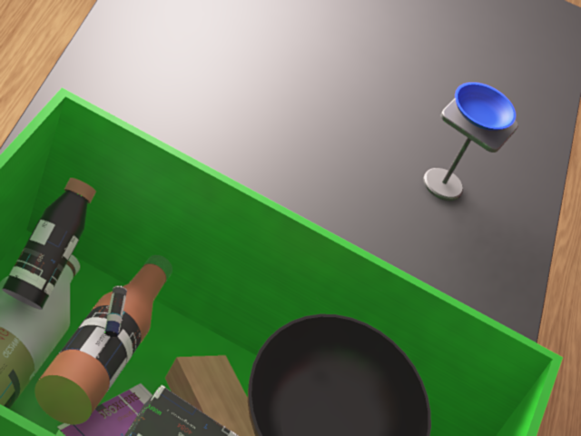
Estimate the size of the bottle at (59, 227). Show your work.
Real size ≈ 13.7 cm
Edges: (20, 301), (84, 183)
Size in the image = √((84 - 20)² + (301 - 183)²) = 134 px
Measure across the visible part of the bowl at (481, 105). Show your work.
Real size ≈ 8.2 cm
Edges: (456, 93), (513, 121)
Size in the image = √((513 - 456)² + (121 - 93)²) = 64 px
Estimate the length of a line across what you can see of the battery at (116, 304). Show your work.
Real size ≈ 5.2 cm
Edges: (110, 336), (120, 286)
Size in the image = √((120 - 110)² + (336 - 286)²) = 51 px
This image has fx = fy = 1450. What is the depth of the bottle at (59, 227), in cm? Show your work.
Depth = focal length × real size / size in the image = 1450 × 13.7 / 134 = 148.2 cm
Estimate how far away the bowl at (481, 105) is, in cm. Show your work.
Depth = focal length × real size / size in the image = 1450 × 8.2 / 64 = 185.8 cm
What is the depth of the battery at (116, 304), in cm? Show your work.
Depth = focal length × real size / size in the image = 1450 × 5.2 / 51 = 147.8 cm
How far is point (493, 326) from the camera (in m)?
1.507
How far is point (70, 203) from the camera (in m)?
1.484
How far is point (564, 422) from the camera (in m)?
3.011
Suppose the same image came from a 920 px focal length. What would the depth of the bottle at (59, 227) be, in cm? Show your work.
Depth = focal length × real size / size in the image = 920 × 13.7 / 134 = 94.1 cm
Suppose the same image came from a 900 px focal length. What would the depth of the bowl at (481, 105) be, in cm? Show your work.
Depth = focal length × real size / size in the image = 900 × 8.2 / 64 = 115.3 cm
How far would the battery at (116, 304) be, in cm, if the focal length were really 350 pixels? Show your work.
Depth = focal length × real size / size in the image = 350 × 5.2 / 51 = 35.7 cm
